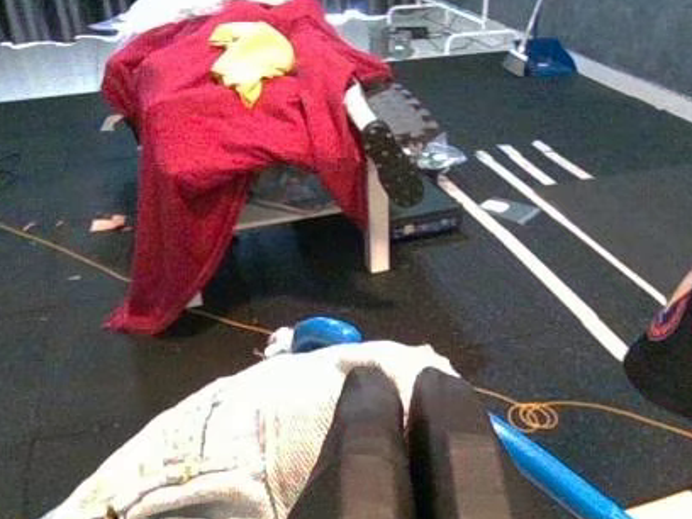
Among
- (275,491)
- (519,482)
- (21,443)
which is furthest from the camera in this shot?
(21,443)

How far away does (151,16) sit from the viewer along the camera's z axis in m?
1.722

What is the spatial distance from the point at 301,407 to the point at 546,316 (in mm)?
1442

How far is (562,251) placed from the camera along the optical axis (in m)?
1.707

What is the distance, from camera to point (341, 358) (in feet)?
0.366

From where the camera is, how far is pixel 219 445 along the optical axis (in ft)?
0.353

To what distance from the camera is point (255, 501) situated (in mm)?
100

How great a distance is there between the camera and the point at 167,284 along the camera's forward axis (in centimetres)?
136.7

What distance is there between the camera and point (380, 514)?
0.064 metres

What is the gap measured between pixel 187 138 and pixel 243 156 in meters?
0.111

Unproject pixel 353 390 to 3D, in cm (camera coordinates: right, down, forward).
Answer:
(0.1, 1.7, 9.0)

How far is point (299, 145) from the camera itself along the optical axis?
127.8cm

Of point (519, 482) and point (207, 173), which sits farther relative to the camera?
point (207, 173)

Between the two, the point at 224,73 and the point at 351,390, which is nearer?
the point at 351,390

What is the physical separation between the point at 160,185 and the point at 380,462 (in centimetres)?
123.9

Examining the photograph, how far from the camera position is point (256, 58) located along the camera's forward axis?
1.417 metres

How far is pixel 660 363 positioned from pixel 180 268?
3.091 ft

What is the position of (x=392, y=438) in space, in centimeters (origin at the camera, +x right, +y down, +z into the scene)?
(0.5, 2.0, 7.7)

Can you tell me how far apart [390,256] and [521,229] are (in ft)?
1.223

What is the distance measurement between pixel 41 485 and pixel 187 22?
108.3 centimetres

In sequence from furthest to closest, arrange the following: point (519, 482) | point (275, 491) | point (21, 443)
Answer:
point (21, 443)
point (275, 491)
point (519, 482)

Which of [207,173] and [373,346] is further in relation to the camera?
[207,173]

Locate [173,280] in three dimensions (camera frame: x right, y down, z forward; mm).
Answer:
(-337, 44, 1352)
